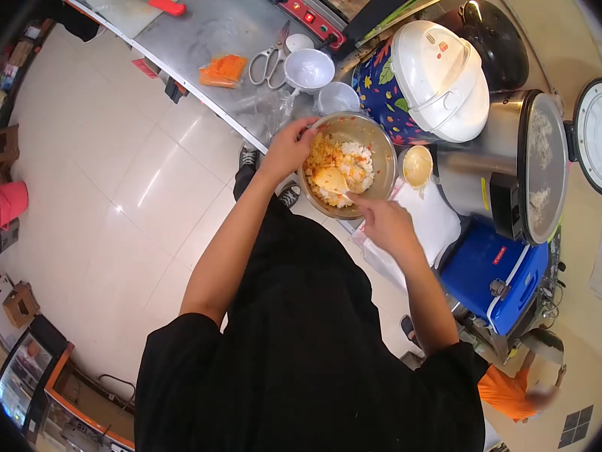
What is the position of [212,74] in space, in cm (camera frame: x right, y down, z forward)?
(-18.5, -30.7, 37.5)

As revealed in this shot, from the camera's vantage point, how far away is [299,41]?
408 millimetres

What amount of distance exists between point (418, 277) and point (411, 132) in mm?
265

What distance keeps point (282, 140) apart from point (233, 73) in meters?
0.209

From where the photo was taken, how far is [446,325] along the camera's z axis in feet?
1.070

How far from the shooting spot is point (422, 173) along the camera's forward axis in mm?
526

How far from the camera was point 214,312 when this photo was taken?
0.312 m

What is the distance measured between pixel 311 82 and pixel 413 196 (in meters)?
0.380

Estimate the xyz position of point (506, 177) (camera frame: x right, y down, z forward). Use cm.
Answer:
(38.6, -9.2, 30.0)

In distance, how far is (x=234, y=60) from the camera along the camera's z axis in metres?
0.384

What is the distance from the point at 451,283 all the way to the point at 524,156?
0.524 metres

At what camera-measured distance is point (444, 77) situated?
272 mm

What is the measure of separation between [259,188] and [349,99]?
0.295 m

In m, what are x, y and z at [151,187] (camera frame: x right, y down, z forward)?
(-2.520, -0.636, 3.272)

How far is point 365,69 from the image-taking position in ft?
1.245

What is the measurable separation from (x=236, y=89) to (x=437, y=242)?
677mm

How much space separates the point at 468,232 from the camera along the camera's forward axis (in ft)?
2.087

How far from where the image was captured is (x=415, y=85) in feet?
0.920
